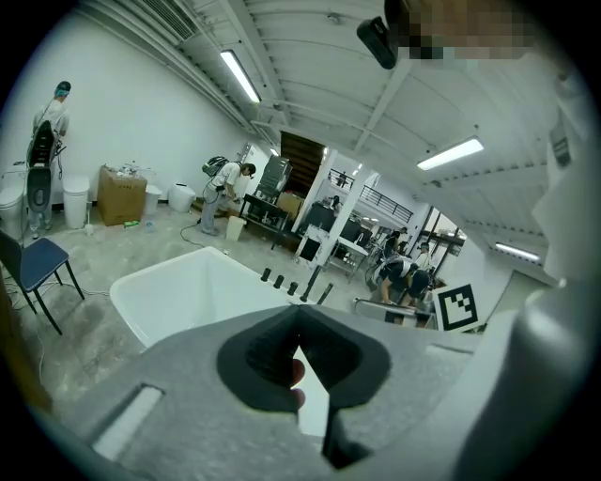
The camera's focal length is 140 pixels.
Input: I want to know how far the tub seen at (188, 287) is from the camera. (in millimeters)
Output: ~781 millimeters
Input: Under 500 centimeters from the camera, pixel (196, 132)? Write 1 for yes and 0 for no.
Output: 1
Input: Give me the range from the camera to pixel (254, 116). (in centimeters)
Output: ~269.3 centimeters
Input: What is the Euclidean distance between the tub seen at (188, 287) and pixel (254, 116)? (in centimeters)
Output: ~385.8 centimeters
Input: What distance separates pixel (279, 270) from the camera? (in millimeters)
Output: ~2413 millimeters
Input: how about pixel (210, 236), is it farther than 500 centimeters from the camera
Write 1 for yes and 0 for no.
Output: 0
